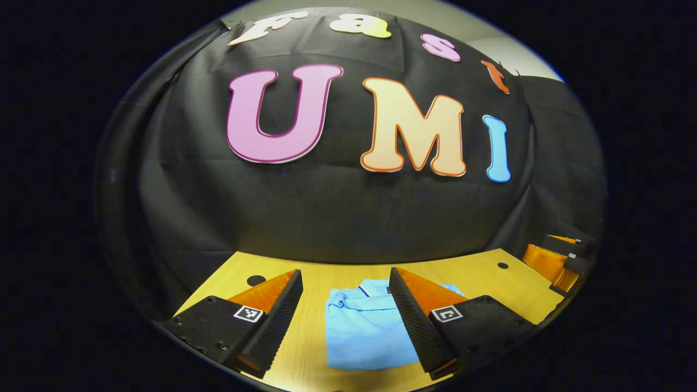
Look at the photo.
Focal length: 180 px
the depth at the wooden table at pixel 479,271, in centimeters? 39.4 cm
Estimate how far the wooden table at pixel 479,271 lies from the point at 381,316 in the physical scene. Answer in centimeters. 37.4 cm
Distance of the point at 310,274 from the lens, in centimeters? 41.3 cm
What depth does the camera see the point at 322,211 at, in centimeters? 41.5 cm
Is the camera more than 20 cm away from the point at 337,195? yep
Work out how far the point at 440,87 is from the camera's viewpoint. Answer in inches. 15.0 in
